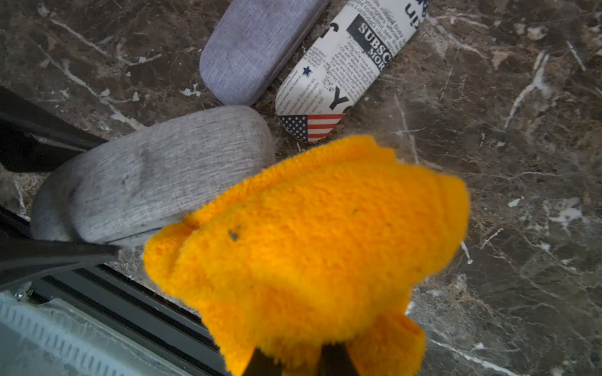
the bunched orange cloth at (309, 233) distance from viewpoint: 6 centimetres
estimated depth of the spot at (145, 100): 24 centimetres
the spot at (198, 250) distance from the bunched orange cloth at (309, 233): 4 centimetres
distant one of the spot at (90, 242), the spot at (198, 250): the spot at (90, 242)
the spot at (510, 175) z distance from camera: 20 centimetres
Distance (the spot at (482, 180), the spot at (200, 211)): 25 centimetres
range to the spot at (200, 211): 10 centimetres
